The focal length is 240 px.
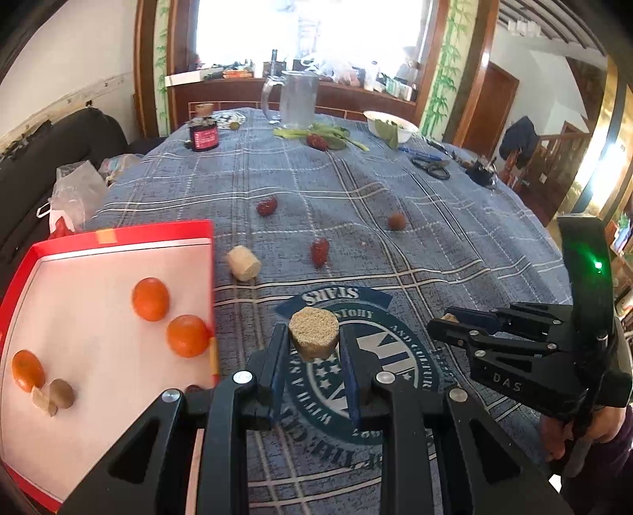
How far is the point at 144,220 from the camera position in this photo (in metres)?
0.248

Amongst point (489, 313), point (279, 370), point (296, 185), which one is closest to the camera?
point (279, 370)

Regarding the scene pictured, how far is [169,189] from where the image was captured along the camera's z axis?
0.292m

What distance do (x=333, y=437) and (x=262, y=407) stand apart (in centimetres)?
9.2

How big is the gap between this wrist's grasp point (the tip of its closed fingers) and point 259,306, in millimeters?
78

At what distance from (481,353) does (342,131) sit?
0.571 m

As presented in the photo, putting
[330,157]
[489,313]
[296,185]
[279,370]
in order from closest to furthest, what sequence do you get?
[279,370], [489,313], [296,185], [330,157]

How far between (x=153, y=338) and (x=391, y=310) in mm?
200

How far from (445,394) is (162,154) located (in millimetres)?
504

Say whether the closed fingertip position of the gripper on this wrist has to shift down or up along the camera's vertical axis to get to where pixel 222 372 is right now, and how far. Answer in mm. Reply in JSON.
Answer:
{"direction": "down", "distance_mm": 38}

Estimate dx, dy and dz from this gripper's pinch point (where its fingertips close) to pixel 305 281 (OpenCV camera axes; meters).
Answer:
(-0.008, -0.024, 0.088)

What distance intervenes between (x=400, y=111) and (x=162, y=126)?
1.344 meters

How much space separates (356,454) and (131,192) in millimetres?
404

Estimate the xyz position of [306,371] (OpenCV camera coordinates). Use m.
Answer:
(-0.005, 0.072, 0.161)

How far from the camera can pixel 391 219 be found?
0.286 metres

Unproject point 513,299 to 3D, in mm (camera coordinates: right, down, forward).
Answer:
(238, 37, 218)

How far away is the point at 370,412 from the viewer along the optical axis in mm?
67

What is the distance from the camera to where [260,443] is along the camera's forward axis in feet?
0.400

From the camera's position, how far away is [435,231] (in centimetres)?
28.5

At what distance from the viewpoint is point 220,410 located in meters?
0.061

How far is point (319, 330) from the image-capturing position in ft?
0.387

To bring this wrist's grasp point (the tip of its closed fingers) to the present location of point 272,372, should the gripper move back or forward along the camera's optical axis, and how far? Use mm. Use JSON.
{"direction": "back", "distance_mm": 48}

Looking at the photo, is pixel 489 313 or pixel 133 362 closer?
pixel 133 362

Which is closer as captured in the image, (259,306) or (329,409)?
(329,409)

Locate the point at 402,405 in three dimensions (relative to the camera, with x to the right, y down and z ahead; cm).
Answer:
(2.7, 4.2, 6.3)

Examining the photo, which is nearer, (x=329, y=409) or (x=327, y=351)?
(x=327, y=351)

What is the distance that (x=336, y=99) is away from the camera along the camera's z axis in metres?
0.856
